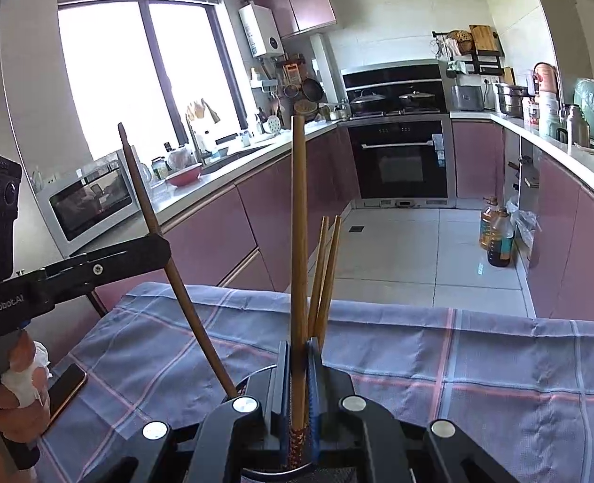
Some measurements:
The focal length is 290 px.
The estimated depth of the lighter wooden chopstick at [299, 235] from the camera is 12 cm.
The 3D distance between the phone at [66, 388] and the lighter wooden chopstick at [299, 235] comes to 50 cm.
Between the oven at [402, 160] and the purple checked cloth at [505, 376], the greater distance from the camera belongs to the oven.
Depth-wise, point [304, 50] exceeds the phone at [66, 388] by 214 cm.
